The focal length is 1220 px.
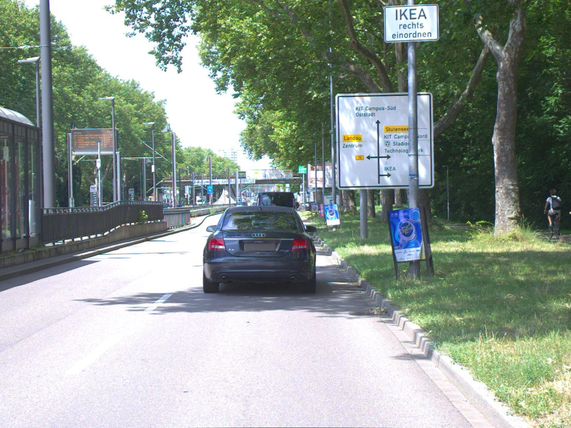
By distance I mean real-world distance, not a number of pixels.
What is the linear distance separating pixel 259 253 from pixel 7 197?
328 inches

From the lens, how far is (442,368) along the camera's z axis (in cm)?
1156

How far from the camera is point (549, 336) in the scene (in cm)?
1225

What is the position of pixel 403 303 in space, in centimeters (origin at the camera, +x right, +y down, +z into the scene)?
(159, 120, 1648)

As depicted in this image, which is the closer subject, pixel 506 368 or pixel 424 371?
pixel 506 368

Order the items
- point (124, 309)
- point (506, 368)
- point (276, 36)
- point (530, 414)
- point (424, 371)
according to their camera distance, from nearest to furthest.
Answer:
point (530, 414), point (506, 368), point (424, 371), point (124, 309), point (276, 36)

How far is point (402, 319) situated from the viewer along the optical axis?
15826mm

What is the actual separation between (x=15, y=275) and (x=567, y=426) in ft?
57.2

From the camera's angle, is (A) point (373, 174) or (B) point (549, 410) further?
(A) point (373, 174)

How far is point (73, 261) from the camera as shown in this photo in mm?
29453

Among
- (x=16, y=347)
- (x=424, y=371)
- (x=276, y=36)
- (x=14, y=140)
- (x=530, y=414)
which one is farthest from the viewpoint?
(x=276, y=36)

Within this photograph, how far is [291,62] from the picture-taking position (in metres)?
55.8

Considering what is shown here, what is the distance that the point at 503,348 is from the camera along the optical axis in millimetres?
11644

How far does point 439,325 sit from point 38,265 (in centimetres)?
1443

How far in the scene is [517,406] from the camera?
28.0ft

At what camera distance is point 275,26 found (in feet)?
194

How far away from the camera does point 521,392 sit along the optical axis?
9.24 m

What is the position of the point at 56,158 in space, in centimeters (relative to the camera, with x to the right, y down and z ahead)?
(-614, -149, 3285)

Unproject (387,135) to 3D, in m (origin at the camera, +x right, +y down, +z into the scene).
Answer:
(3.46, -2.64, 41.36)

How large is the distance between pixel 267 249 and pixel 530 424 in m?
10.7

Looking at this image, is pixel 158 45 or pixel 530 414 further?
pixel 158 45

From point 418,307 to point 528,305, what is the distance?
1.45 meters

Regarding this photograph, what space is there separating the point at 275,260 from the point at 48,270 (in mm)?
8604
